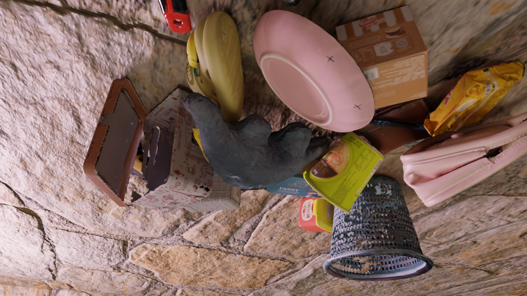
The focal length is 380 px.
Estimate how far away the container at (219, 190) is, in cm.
82.2
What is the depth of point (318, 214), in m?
0.91
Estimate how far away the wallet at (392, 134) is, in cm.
66.3
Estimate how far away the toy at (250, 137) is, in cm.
60.5
